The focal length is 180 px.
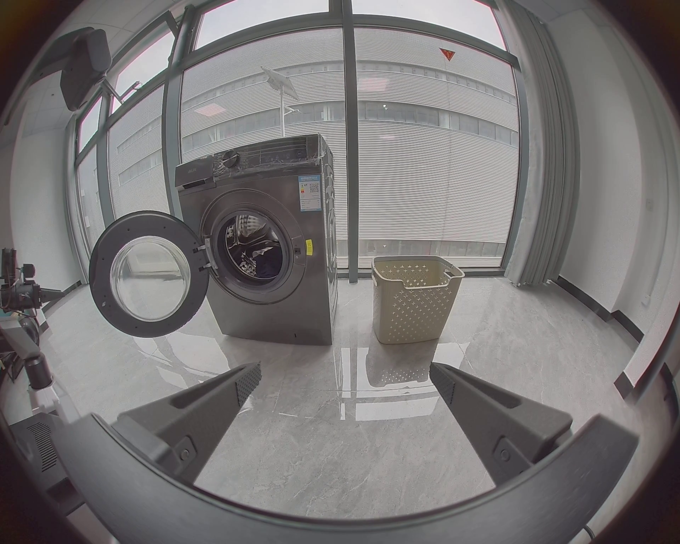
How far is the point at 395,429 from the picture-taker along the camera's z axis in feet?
1.523

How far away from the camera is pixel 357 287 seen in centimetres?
132.5

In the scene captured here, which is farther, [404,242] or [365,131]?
[404,242]

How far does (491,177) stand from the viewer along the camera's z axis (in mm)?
1082

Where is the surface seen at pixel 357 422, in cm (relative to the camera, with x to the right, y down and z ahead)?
(5.5, 49.7, 49.8)

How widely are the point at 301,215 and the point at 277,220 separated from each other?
0.088 metres

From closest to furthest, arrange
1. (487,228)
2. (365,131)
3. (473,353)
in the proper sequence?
(473,353) < (365,131) < (487,228)

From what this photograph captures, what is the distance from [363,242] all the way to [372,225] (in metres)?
0.150

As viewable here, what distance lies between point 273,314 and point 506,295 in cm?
158.8

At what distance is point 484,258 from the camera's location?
1413mm

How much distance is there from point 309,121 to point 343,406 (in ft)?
5.175

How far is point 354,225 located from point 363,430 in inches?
43.15

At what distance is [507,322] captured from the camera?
2.794 feet

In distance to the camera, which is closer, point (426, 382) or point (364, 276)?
point (426, 382)

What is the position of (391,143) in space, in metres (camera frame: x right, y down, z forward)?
(0.330, -0.848, 1.039)

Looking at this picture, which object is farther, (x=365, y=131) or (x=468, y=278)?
(x=468, y=278)

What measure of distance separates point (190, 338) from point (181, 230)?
659 millimetres

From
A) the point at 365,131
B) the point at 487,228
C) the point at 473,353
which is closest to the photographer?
the point at 473,353

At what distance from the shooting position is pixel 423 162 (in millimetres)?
1082

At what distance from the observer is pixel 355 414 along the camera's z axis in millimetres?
524

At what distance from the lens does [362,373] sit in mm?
683

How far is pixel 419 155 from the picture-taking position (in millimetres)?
1064

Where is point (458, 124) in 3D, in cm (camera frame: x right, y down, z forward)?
(82.0, -103.0, 93.2)
